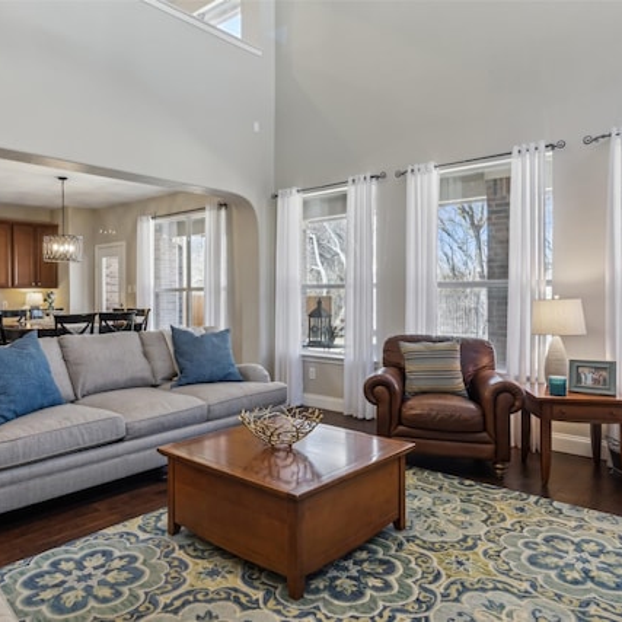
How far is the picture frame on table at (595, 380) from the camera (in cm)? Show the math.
Opposite edges: (568, 377), (616, 377)
Real size ≈ 32.4 cm
Apparent size = 616 − 568 = 48 px
Focal length ≈ 510 px
Depth = focal length × real size ÷ apparent size = 510 × 32.4 ÷ 48 = 344.2 cm
